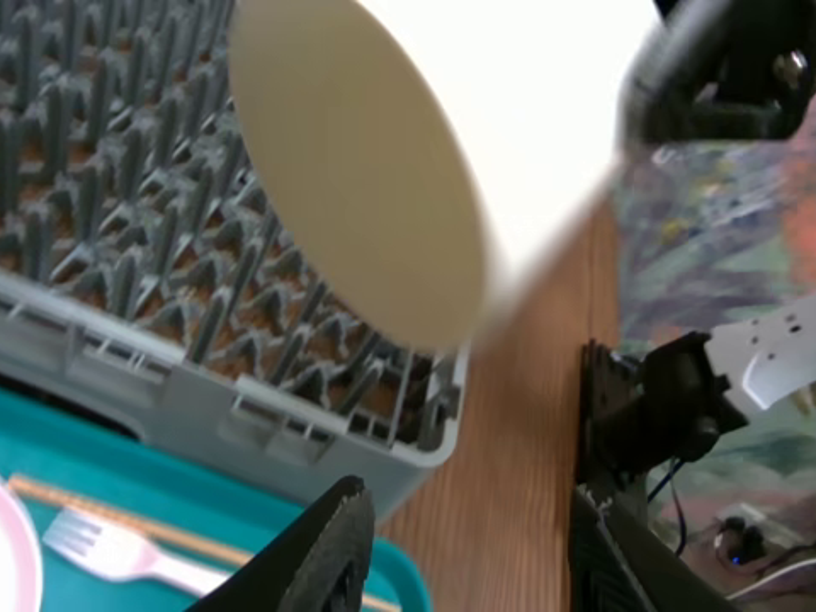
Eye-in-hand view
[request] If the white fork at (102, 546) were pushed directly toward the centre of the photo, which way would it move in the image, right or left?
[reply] right
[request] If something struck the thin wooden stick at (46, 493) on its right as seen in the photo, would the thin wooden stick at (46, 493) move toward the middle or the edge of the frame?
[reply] the edge
